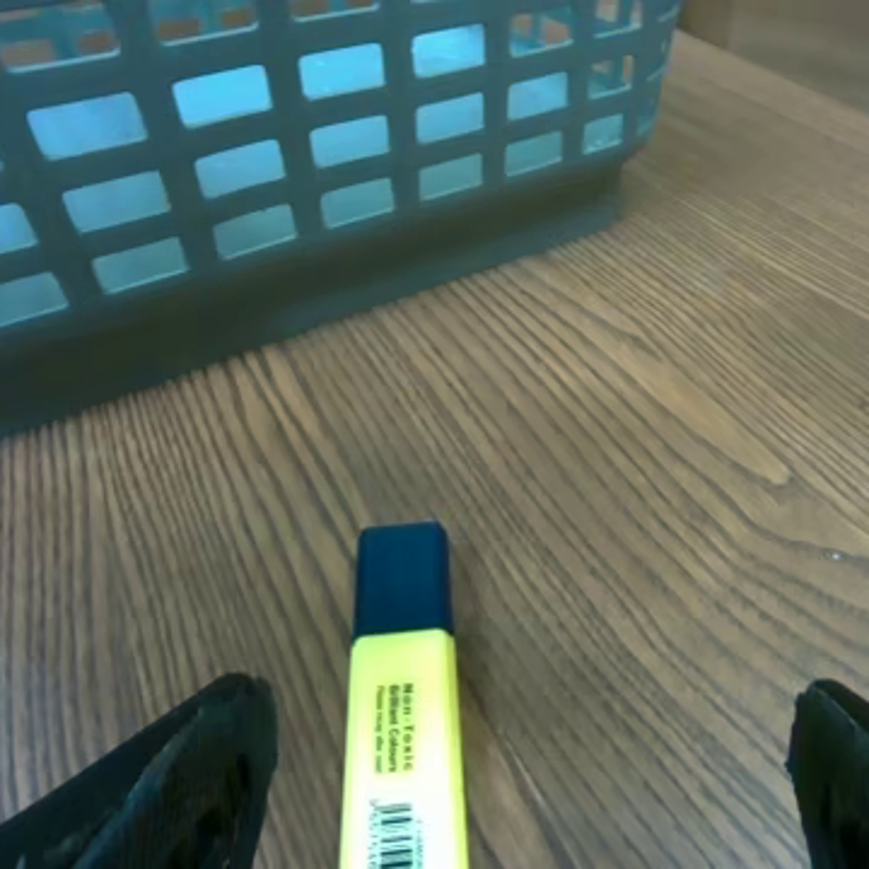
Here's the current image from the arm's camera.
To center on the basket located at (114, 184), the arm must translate left.
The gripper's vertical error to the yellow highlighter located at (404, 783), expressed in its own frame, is 0.06 m down.
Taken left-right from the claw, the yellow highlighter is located 0.03 m to the left.
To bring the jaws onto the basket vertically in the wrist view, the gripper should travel 0.04 m up.
